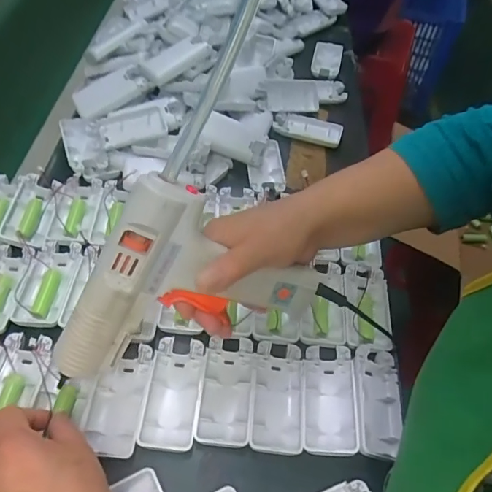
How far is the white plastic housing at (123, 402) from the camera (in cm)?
38.0
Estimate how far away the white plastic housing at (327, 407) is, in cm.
38.5
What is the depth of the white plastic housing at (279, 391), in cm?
39.2
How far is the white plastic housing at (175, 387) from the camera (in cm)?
38.6
